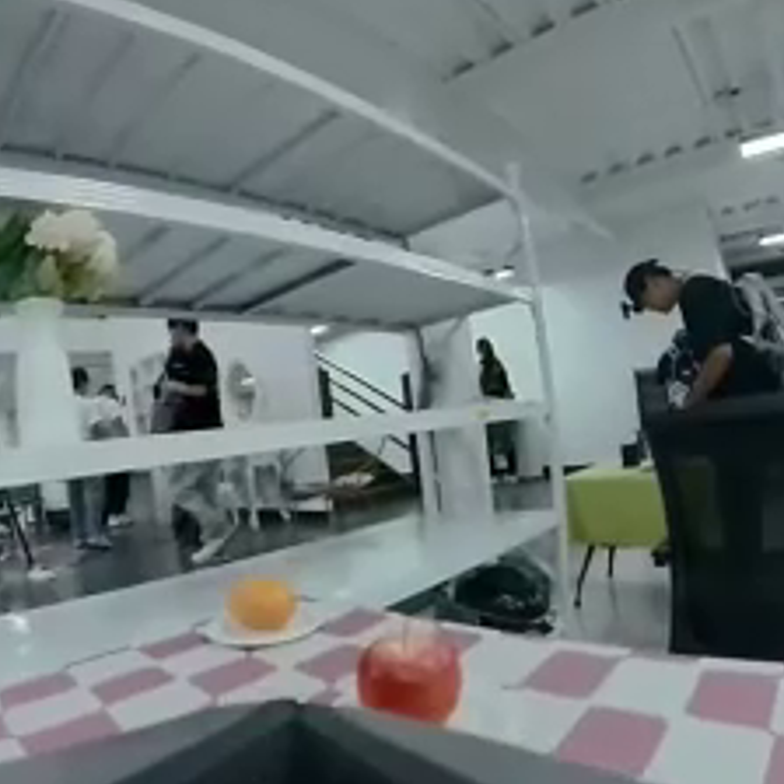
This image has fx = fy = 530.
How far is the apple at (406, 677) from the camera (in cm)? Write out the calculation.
Real size ≈ 7.5 cm
Edges: (358, 677), (460, 677)
Size in the image = 460 − 358 = 102 px
Distance from the camera = focal length × real size ÷ size in the image = 530 × 7.5 ÷ 102 = 39.0 cm
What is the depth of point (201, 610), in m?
1.062
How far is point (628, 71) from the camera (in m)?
2.423
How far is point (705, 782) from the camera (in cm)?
25.0
